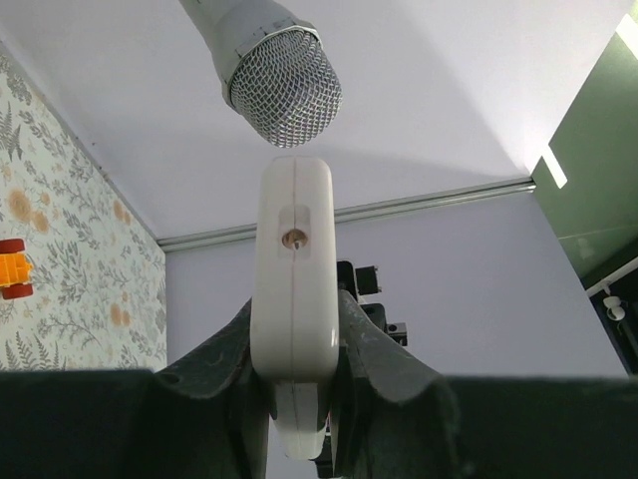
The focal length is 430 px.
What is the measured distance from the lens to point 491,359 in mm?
904

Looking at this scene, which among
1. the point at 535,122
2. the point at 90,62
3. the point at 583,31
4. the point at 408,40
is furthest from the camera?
the point at 535,122

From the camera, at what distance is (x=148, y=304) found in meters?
0.857

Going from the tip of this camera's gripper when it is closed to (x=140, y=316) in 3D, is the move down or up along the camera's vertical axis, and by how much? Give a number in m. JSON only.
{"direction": "down", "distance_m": 0.127}

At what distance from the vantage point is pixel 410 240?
1045mm

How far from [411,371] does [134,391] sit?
55 mm

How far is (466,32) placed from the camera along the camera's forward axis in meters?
0.693

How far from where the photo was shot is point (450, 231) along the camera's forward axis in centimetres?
105.1

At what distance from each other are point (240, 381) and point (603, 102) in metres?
1.905

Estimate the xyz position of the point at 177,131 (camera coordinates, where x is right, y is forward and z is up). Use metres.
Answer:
(-0.247, 0.747, 0.189)

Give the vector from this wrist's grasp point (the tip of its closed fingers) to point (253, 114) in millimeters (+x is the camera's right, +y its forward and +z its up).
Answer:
(-23, 30, 73)

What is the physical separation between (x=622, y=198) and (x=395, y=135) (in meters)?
1.652

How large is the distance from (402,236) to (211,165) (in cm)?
48.4

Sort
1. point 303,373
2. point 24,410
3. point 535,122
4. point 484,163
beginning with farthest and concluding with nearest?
point 484,163 > point 535,122 > point 303,373 > point 24,410

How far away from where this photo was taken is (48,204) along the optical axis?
0.562 metres

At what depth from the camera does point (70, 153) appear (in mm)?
644

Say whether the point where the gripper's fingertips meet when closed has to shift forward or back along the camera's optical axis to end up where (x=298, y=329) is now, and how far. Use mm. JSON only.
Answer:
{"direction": "back", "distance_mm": 65}

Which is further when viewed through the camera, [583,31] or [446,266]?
[446,266]

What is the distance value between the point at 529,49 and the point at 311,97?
73.6cm

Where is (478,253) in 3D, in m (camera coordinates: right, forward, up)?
(0.379, 1.019, -0.034)

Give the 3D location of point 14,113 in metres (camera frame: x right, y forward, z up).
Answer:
(-0.378, 0.522, 0.157)

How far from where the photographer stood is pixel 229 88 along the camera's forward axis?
18.1 centimetres

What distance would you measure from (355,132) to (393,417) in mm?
828

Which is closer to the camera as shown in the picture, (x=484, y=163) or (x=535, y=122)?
(x=535, y=122)

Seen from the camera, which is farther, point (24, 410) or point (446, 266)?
point (446, 266)

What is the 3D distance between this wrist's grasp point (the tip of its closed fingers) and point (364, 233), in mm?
919

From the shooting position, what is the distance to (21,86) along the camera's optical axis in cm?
55.0
